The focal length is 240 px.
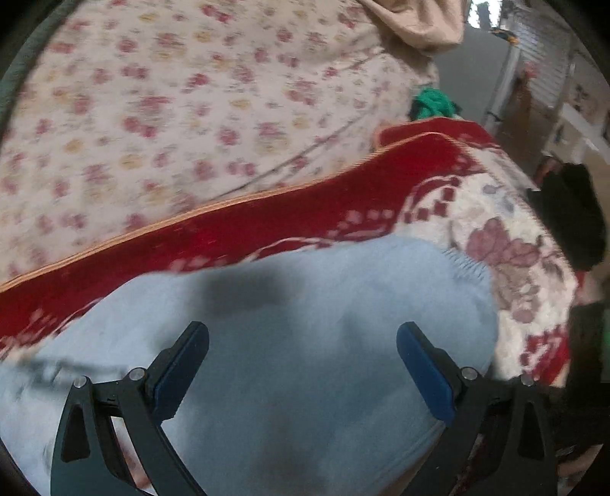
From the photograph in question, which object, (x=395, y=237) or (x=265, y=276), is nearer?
(x=265, y=276)

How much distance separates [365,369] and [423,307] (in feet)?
0.23

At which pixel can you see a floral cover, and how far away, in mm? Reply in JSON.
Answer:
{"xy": [191, 115], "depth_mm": 253}

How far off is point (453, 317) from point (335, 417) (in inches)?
4.83

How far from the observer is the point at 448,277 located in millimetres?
186

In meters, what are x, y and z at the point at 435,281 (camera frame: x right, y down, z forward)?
(0.118, 0.022, 0.185)

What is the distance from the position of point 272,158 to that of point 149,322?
0.896ft

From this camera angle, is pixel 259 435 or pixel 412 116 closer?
pixel 259 435

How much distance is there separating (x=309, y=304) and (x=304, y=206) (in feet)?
0.66

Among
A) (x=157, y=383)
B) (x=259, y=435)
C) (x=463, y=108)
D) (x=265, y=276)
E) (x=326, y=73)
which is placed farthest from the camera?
(x=463, y=108)

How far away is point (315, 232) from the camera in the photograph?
330 millimetres

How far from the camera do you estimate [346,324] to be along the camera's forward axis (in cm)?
17.4

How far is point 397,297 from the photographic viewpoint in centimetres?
18.2

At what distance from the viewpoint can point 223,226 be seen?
30.5cm

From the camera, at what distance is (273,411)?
131mm

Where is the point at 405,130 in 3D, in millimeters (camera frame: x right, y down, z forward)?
(212, -261, 403)

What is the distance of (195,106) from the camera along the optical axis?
0.25 meters

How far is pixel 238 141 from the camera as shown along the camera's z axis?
295 millimetres
